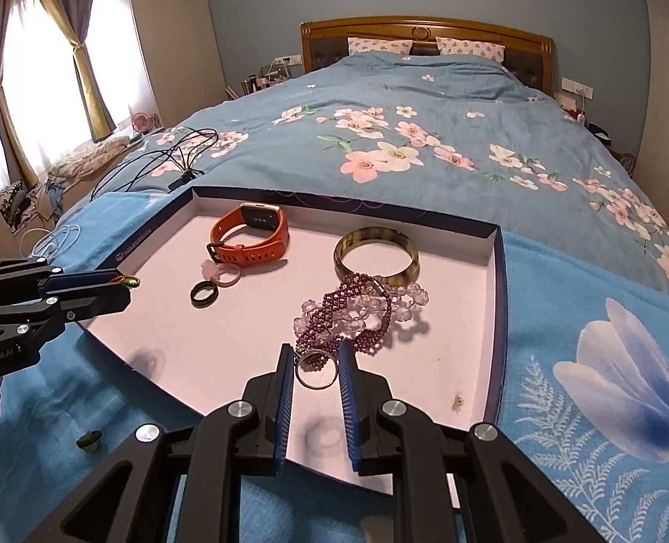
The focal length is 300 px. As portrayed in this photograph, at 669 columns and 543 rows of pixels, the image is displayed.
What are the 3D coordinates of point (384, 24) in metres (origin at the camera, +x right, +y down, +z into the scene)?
(0.374, -1.672, 1.520)

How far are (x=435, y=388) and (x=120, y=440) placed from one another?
7.42 inches

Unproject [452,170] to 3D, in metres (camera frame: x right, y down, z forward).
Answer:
(0.205, -0.173, 0.470)

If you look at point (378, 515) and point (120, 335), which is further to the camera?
point (120, 335)

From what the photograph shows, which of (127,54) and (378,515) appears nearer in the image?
(378,515)

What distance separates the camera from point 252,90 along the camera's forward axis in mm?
2057

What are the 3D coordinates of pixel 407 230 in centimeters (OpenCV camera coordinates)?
(5.7, -3.1, 22.8)

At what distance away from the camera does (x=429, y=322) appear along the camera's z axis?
17.9 cm

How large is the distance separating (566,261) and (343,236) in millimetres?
193

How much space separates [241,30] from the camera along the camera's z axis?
1.933 meters

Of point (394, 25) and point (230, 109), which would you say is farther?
point (394, 25)

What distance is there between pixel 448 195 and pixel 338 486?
39.4 cm

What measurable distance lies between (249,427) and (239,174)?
0.496 meters

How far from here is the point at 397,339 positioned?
0.172 metres

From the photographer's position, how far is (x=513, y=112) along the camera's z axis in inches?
33.75

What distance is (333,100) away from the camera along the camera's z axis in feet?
2.516

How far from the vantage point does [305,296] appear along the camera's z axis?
0.664 ft

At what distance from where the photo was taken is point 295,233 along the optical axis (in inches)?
10.01

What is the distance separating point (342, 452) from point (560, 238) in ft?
1.341

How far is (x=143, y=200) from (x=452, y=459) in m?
0.443

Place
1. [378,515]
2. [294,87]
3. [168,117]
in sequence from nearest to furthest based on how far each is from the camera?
1. [378,515]
2. [294,87]
3. [168,117]

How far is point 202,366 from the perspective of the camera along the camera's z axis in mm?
167

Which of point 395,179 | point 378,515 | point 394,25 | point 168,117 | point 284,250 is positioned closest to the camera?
point 378,515
